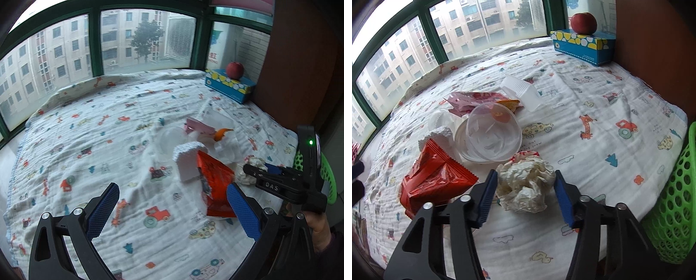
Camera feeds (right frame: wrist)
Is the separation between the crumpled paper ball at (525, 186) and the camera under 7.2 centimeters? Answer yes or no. no
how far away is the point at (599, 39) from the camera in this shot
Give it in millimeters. approximately 234 millimeters
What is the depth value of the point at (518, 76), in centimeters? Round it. approximately 32 centimeters
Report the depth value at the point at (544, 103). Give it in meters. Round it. approximately 0.23 meters
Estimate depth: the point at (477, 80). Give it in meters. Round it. approximately 0.37 meters
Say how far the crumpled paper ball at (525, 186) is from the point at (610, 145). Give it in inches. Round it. approximately 5 inches
